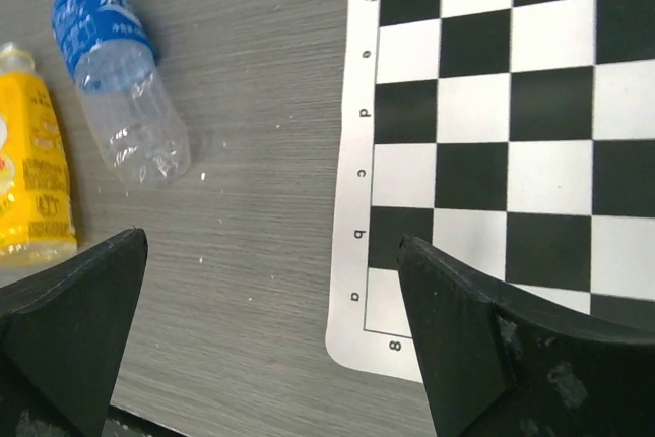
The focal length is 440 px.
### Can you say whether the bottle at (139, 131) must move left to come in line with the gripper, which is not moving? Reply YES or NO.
NO

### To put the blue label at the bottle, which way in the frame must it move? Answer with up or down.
Down

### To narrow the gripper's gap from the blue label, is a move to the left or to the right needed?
Left

